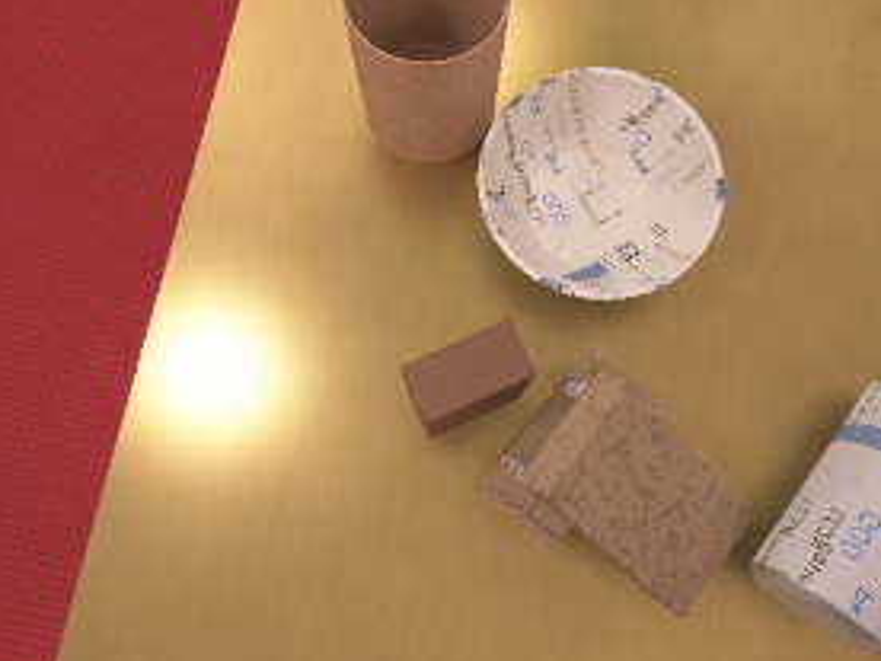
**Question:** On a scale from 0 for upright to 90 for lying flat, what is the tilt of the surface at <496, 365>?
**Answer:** 90 deg.

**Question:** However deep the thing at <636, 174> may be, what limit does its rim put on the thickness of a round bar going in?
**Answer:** 122 mm.

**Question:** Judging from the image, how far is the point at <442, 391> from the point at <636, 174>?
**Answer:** 193 mm.

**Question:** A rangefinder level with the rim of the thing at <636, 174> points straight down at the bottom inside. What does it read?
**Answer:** 39 mm.

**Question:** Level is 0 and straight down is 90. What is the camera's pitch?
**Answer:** 78 deg.

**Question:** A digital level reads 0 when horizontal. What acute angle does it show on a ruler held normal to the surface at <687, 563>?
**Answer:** 55 deg.

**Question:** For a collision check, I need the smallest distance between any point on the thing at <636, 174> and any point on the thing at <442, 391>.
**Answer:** 34 mm.

